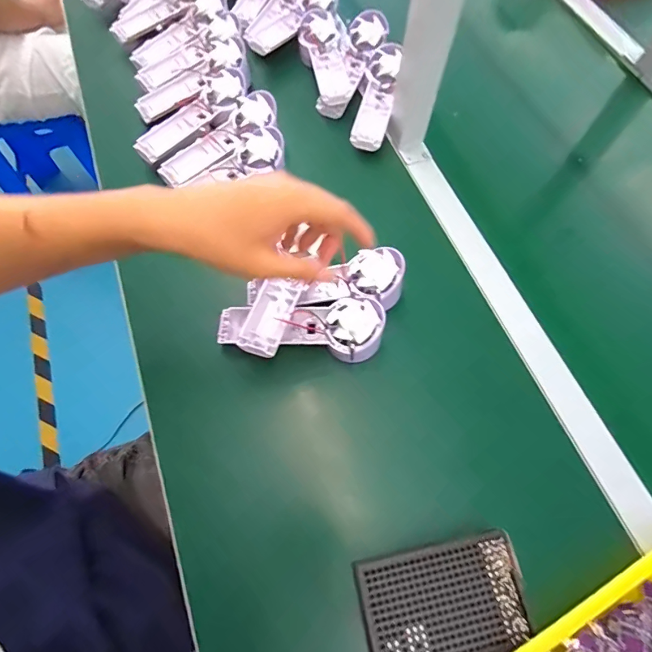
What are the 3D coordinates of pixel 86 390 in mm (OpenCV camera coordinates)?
(-671, 182, 1123)

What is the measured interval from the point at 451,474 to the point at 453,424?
60mm

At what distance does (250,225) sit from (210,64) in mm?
446

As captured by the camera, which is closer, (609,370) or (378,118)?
(378,118)

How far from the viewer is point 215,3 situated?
2.043 ft

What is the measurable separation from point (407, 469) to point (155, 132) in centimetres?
55.2

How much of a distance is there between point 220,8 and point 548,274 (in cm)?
84.8

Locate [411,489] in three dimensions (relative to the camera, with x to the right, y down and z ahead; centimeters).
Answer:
(10.5, 20.0, 49.0)

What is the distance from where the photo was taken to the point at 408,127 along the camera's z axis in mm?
555

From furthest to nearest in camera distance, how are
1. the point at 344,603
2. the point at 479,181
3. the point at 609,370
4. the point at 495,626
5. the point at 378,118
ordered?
the point at 479,181
the point at 609,370
the point at 378,118
the point at 344,603
the point at 495,626

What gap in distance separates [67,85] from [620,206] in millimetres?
1232

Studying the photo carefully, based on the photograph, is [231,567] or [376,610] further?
[231,567]

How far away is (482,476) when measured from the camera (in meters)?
0.469

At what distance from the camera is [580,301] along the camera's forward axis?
0.896 metres

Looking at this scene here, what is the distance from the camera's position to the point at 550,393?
0.472m

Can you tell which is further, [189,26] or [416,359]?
[189,26]

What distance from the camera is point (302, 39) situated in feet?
1.981

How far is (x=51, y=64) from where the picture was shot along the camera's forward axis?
902 mm

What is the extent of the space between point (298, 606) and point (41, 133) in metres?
1.177

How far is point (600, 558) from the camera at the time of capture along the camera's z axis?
14.43 inches

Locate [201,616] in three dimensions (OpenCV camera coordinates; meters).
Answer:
(-0.136, 0.317, 0.437)

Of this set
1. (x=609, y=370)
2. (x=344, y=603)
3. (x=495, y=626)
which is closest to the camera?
(x=495, y=626)

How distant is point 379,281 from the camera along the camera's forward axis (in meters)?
0.431
